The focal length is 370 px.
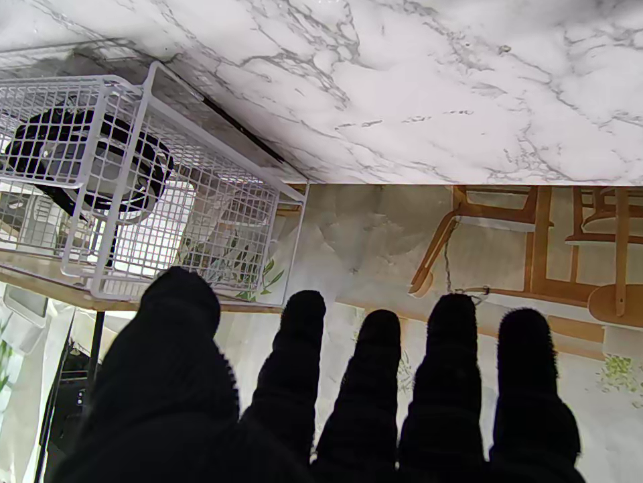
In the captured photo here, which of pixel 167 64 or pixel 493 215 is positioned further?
pixel 493 215

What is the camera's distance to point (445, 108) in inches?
9.85

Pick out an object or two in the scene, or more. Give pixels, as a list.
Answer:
- small electronics (86, 158)

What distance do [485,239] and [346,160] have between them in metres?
0.290

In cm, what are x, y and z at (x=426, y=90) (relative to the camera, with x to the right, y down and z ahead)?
(6.8, -9.7, 23.6)

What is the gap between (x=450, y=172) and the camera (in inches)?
14.17

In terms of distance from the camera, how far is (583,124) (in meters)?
0.228

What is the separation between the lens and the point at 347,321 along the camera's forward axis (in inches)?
24.95

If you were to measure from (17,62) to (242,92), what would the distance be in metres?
0.211

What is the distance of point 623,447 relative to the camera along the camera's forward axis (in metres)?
0.369

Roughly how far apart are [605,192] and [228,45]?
0.531 metres

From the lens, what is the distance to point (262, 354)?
72.3cm

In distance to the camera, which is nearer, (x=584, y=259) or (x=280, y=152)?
(x=280, y=152)

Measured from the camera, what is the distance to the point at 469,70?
0.674 ft

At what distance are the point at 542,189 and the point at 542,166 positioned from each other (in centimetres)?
28.7

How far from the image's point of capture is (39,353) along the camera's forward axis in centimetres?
143.8

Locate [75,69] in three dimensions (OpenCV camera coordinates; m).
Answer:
(-0.207, -0.145, 0.328)
